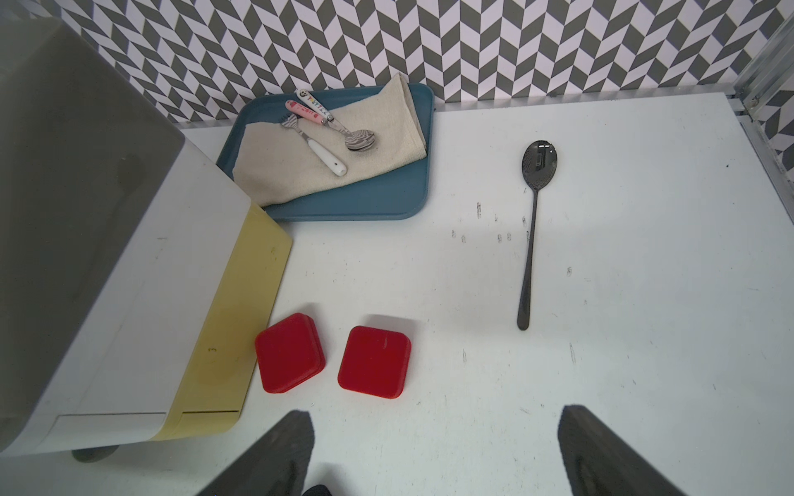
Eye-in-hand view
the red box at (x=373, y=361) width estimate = 0.063 m
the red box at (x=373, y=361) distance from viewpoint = 0.261 m
